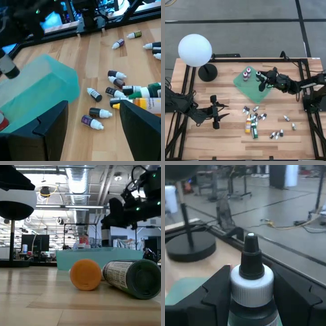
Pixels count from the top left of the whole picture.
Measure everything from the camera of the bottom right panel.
Prompt: How far away does the dark green bottle near 251,292 sit from the point where this was shot?
[1] 0.09 m
[2] 0.18 m
Response: [1] 0.09 m

Prompt: how far between the point at 252,224 and the dark green bottle near 251,292
[1] 10.01 m
[2] 2.94 m
[3] 5.42 m
Response: [2] 2.94 m

Prompt: What's the depth of the point at 261,179 in this frame?
[1] 2.50 m
[2] 3.67 m
[3] 7.90 m
[4] 5.38 m
Response: [4] 5.38 m

Prompt: I want the depth gap: how far behind the point at 252,224 is the point at 244,198?
[1] 1.83 m
[2] 1.25 m
[3] 0.86 m
Response: [1] 1.83 m

